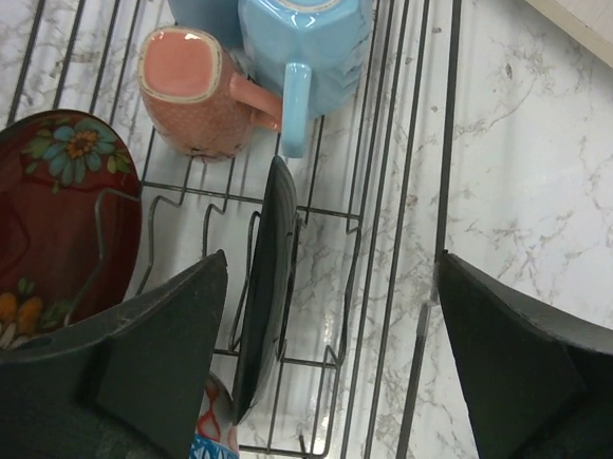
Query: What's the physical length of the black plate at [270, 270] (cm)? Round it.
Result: 12 cm
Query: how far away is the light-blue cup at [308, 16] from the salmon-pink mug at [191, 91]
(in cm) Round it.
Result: 7 cm
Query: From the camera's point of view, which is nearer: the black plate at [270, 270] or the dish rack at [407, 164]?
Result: the black plate
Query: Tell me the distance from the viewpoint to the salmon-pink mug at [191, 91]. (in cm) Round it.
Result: 22 cm
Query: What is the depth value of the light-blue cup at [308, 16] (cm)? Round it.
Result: 21 cm
